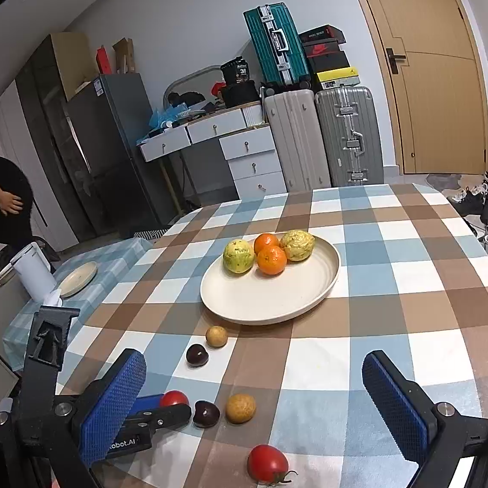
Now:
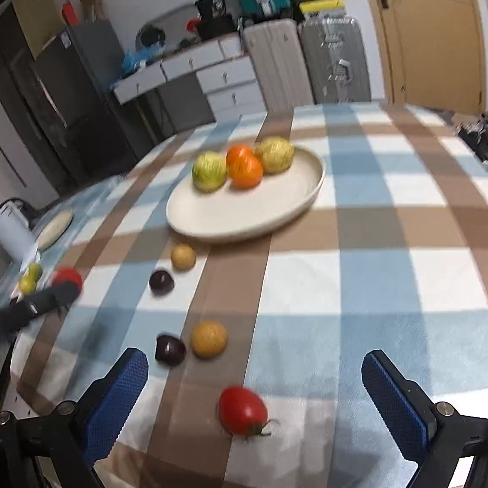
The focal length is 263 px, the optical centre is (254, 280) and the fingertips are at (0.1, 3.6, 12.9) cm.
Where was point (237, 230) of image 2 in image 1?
[265, 318]
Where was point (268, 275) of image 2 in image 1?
[290, 357]
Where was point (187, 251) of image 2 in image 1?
[221, 332]
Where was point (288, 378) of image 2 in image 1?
[304, 440]
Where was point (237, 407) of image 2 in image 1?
[265, 459]
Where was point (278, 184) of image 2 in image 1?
[299, 273]
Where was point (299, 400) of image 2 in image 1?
[313, 457]
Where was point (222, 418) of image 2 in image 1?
[251, 469]
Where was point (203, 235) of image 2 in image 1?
[235, 319]
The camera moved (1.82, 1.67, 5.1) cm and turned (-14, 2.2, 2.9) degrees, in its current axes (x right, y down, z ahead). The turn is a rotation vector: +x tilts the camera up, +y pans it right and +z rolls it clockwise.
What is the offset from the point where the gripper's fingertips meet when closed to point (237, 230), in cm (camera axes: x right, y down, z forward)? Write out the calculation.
Match in image 1: (265, 318)
Lens distortion: small
Without the rotation = (265, 318) rotated by (14, -2.2, -2.9) degrees = (255, 253)
Disparity in y = 253 − 230 = 23 px
Pixels from centre = 253 − 280 = -27 px
Depth = (focal length × move down − pixels from centre × move ahead) / disparity = (263 × 1.67 − (-27) × 5.1) / 23 = (439.21 − (-137.7)) / 23 = 576.91 / 23 = 25.1 cm
Right of the camera = (x − centre x) × depth / focal length = (237 − 254) × 25.1 / 263 = -1.6 cm
Down from the camera = (y − centre y) × depth / focal length = (230 − 280) × 25.1 / 263 = -4.8 cm
From the fingertips = (right, down, depth) − fingertips = (-1.6, -4.8, 25.1) − (0.1, 3.6, 12.9) = (-1.7, -8.4, 12.2) cm
If I closed now, would that point be between the fingertips? no
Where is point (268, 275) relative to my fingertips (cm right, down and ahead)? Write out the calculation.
Match in image 1: (290, 357)
Lens distortion: too large to triangulate
Estimated depth ≈ 24.1 cm
Right of the camera = (x − centre x) × depth / focal length = (268 − 254) × 24.1 / 263 = 1.3 cm
Down from the camera = (y − centre y) × depth / focal length = (275 − 280) × 24.1 / 263 = -0.5 cm
From the fingertips = (right, down, depth) − fingertips = (1.3, -0.5, 24.1) − (0.1, 3.6, 12.9) = (1.2, -4.1, 11.2) cm
If I closed now, would that point be between the fingertips? no
